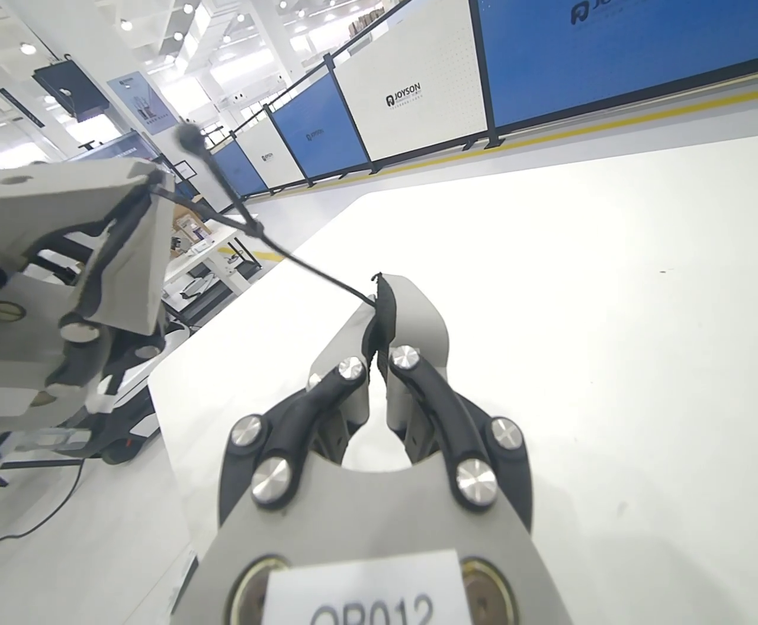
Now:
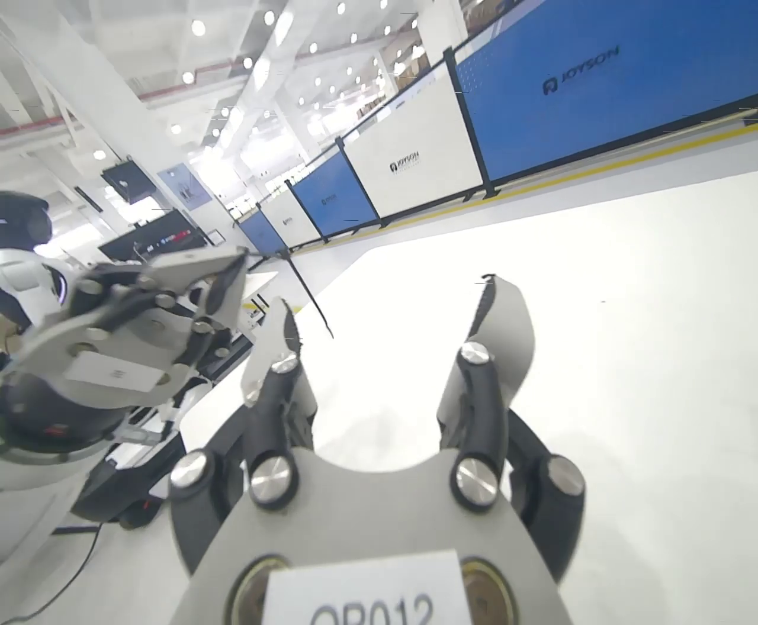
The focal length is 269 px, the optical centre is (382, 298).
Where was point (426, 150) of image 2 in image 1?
[428, 82]
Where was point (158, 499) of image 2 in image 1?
[140, 437]
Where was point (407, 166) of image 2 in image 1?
[406, 100]
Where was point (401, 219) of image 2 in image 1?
[395, 164]
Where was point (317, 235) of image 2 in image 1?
[301, 177]
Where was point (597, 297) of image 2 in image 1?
[661, 263]
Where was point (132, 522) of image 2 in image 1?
[115, 458]
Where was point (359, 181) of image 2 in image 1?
[351, 115]
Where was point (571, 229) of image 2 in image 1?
[621, 178]
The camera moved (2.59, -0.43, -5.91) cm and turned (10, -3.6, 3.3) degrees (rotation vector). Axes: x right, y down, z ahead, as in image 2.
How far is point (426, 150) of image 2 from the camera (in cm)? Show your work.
Same point in image 1: (428, 82)
Lens distortion: small
Without the rotation = (428, 82) rotated by (-10, 3.6, -3.3) degrees = (429, 146)
Shift in y = 146 - 150 = -4 px, too small to triangulate
Depth by eye ≈ 244.4 cm
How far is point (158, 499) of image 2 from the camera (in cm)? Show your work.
Same point in image 1: (140, 437)
Lens distortion: too large to triangulate
Depth by eye ≈ 126.7 cm
